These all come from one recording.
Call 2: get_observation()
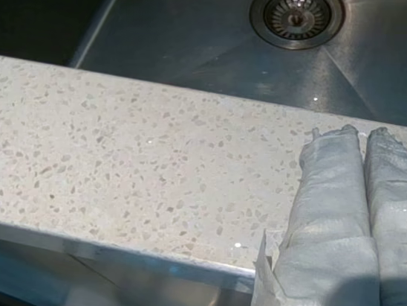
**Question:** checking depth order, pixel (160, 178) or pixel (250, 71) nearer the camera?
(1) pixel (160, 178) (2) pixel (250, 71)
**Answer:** 1

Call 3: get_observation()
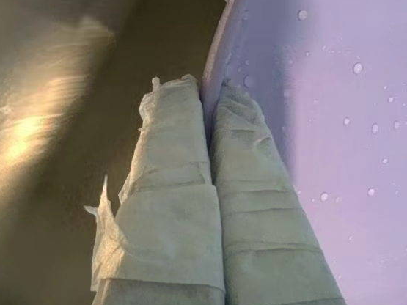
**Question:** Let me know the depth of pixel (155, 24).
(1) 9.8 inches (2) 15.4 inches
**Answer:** 2

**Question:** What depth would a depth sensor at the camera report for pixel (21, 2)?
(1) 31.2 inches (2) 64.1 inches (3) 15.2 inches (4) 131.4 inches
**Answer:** 3

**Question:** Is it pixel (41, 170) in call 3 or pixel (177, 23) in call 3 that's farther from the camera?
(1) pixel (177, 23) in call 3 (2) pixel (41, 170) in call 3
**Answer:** 2

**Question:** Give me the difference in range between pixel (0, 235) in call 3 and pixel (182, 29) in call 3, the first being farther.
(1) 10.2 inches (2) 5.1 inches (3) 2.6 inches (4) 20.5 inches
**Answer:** 3

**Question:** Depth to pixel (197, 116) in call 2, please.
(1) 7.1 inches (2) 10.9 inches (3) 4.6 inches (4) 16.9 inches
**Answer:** 2

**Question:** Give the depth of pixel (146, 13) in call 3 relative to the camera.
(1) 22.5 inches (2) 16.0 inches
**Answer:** 2

